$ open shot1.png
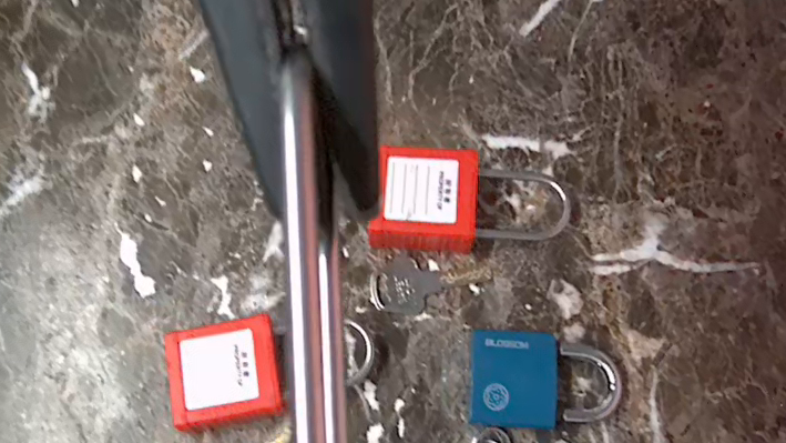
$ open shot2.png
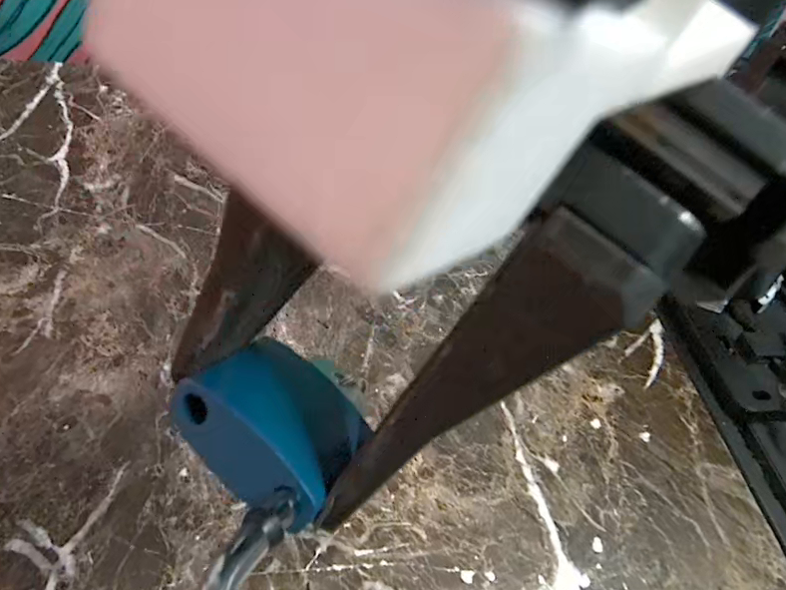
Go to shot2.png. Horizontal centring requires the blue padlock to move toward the right.
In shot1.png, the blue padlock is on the right.
